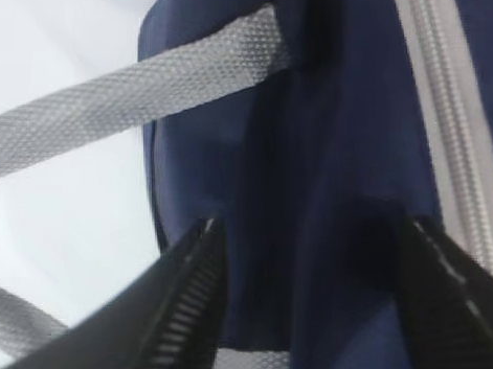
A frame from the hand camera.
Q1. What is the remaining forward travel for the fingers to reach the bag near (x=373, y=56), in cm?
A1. 1.6 centimeters

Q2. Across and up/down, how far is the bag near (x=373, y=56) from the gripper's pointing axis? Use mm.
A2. right by 13 millimeters / up by 47 millimeters

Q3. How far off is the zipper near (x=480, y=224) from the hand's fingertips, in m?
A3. 0.039 meters

